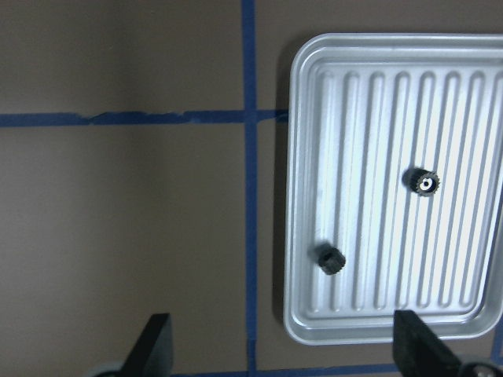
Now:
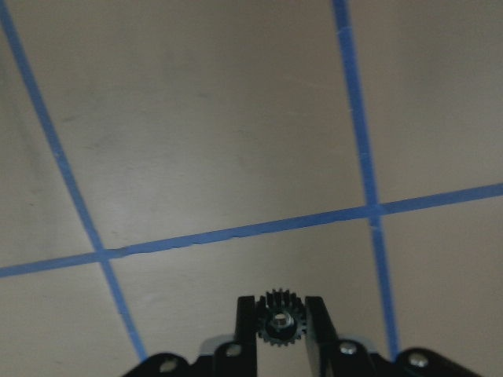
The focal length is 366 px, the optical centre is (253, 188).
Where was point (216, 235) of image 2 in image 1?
out of view
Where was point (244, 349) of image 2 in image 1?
on the gripper
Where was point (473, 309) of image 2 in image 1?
[57, 249]
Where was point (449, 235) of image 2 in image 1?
[22, 162]
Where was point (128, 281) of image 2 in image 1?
out of view
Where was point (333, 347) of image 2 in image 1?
on the gripper
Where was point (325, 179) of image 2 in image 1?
out of view
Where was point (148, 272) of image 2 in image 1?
out of view
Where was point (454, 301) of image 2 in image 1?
[37, 238]
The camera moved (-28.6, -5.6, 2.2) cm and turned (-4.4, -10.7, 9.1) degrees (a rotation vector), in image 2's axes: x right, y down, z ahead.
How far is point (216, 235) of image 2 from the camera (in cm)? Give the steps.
In image 1: out of view, so can't triangulate
Estimated depth ≈ 31.3 cm
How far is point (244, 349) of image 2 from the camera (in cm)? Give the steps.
In image 1: it moves with the camera, so can't triangulate
Estimated depth ≈ 11.5 cm
